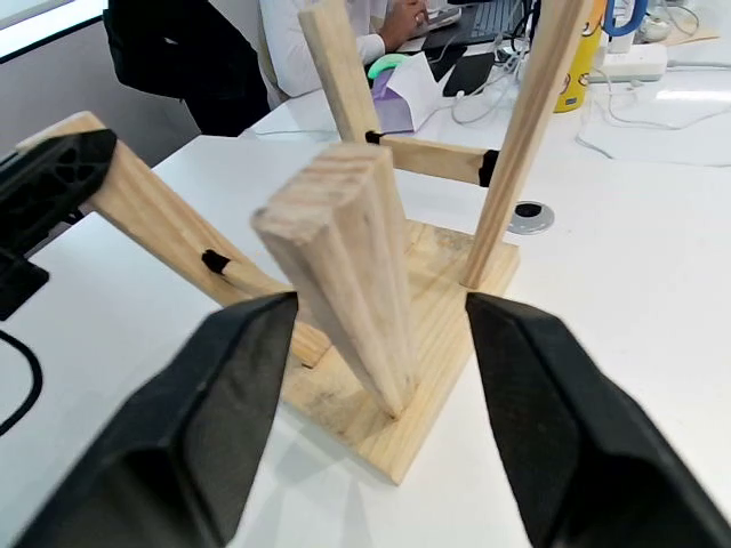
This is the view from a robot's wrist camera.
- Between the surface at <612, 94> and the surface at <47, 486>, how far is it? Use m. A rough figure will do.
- That's roughly 0.79 m.
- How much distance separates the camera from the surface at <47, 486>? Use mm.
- I'd estimate 298 mm.
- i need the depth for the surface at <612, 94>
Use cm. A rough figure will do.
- I'd say 49 cm.
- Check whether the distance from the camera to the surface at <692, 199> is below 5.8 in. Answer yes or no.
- no
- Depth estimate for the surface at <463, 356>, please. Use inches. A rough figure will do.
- 10 in or so.
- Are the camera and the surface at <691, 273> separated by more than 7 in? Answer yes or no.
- yes
